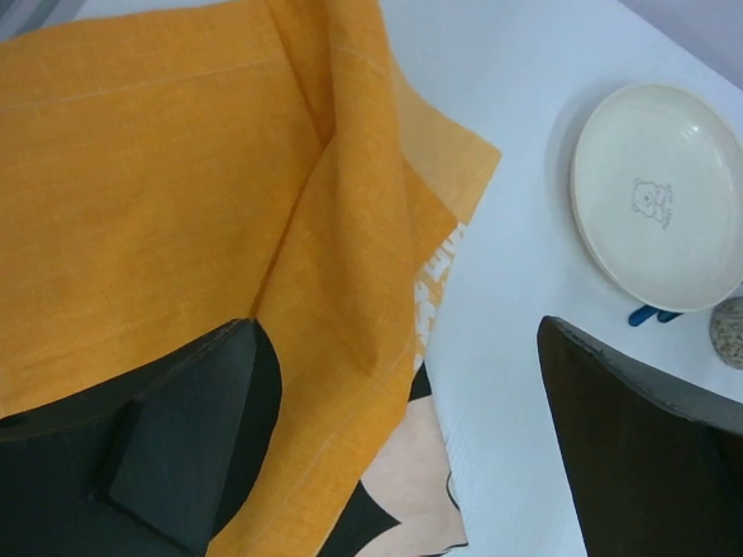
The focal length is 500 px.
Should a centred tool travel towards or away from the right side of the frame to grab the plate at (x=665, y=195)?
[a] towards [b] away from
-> [a]
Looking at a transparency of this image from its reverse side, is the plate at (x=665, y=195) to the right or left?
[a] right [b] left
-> [b]
